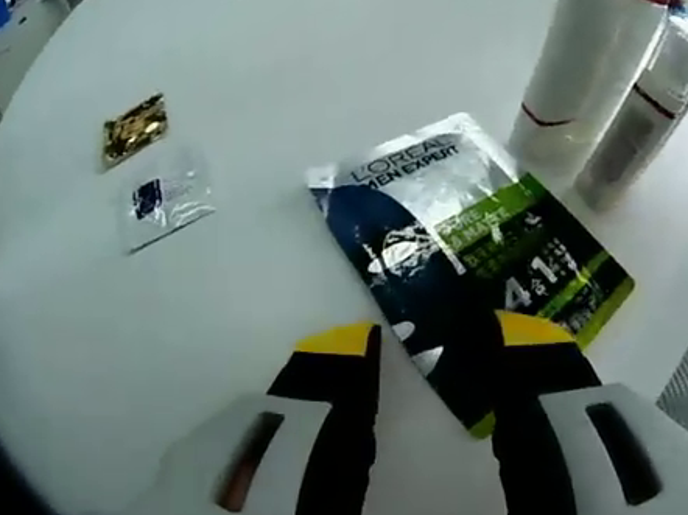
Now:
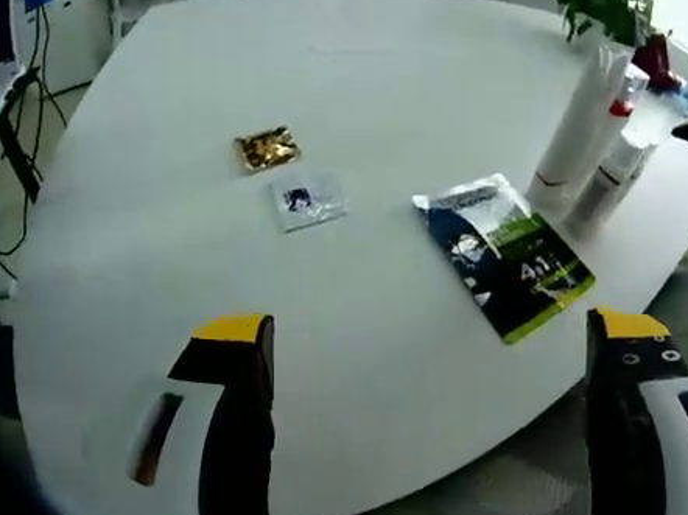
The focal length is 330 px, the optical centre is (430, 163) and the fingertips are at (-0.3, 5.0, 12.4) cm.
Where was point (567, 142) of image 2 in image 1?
[568, 54]
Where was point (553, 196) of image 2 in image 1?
[553, 144]
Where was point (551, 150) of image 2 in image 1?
[544, 68]
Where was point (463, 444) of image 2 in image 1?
out of view
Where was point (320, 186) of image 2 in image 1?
[181, 172]
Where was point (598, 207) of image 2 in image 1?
[636, 158]
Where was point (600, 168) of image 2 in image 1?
[636, 89]
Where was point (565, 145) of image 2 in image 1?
[566, 59]
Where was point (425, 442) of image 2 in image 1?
out of view
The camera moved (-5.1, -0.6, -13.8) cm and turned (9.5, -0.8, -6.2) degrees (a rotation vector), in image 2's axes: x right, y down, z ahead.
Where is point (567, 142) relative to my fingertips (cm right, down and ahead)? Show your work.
In image 1: (568, 54)
Lens distortion: too large to triangulate
Depth ≈ 29.3 cm
Right of the camera ≈ 13.0 cm
Down from the camera ≈ -2.0 cm
Offset = (right, down, depth) - fingertips = (13.0, -2.0, 29.3) - (-0.3, 5.0, 12.4) = (13.3, -7.0, 16.9) cm
Between the fingers? no
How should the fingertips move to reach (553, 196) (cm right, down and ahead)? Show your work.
In image 1: (553, 144)
Lens distortion: too large to triangulate
Depth ≈ 33.2 cm
Right of the camera ≈ 13.1 cm
Down from the camera ≈ 3.5 cm
Offset = (right, down, depth) - fingertips = (13.1, 3.5, 33.2) - (-0.3, 5.0, 12.4) = (13.4, -1.5, 20.8) cm
Between the fingers? no
